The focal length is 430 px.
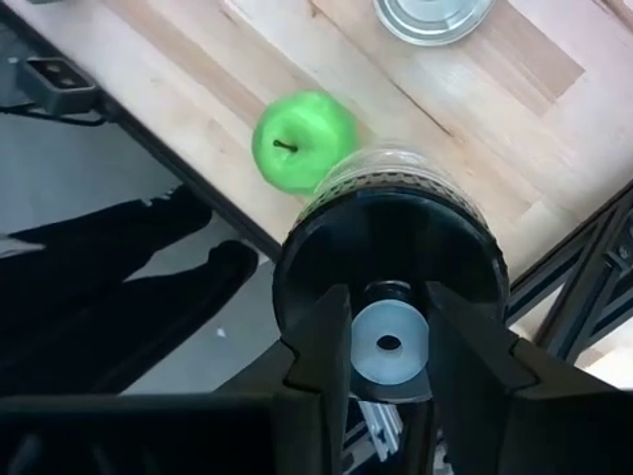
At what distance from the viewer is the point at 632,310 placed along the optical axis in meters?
0.30

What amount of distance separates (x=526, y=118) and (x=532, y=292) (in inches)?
5.34

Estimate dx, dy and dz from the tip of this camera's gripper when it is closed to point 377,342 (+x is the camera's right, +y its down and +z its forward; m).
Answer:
(-0.005, 0.008, -0.002)

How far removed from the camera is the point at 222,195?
0.42 metres

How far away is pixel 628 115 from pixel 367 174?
10.49 inches

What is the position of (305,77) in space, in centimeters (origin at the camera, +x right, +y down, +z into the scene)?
(-0.9, -13.3, 35.7)

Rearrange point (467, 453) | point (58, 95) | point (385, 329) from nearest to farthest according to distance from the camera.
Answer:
point (467, 453), point (385, 329), point (58, 95)

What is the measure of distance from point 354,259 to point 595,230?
0.25 m

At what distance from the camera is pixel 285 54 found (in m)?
0.36

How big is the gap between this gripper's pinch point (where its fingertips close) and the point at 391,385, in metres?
0.02

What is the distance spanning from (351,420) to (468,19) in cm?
38.6

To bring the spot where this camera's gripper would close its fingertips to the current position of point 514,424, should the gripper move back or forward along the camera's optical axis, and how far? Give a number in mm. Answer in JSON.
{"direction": "back", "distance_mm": 50}

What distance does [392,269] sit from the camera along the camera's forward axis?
115mm

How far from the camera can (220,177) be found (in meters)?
0.42

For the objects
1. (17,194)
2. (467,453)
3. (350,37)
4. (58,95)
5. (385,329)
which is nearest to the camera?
(467,453)

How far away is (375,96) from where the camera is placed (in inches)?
13.48

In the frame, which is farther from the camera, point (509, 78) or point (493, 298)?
point (509, 78)

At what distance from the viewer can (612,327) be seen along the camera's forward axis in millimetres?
312

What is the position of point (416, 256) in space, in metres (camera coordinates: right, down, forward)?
(0.027, 0.005, 0.113)

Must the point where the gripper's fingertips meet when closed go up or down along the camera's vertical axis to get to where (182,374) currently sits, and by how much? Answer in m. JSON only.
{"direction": "down", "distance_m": 0.505}

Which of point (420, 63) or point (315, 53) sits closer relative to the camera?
point (420, 63)

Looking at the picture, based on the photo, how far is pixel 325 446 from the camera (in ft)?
0.21

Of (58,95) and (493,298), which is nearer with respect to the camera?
(493,298)

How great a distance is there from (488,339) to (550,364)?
1.1 centimetres

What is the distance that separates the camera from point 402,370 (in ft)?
0.35

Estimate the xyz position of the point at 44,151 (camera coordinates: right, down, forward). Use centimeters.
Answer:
(-97.5, -31.2, 162.0)

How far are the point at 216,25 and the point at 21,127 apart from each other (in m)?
1.60
